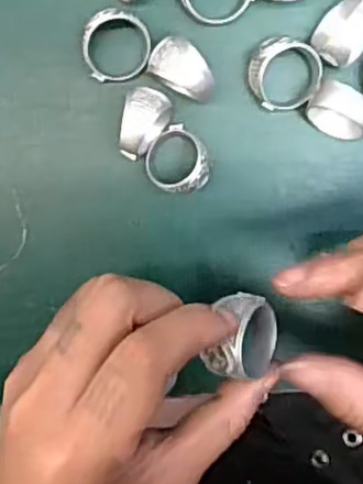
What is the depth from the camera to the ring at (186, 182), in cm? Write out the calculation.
Opposite edges: (176, 123), (176, 192)
Physical span parallel to the image plane ≈ 2.7 cm
Apparent span = 192 − 123 = 69 px
Focal length ≈ 700 px
Distance = focal length × physical span ÷ apparent span = 700 × 2.7 ÷ 69 = 27.4 cm
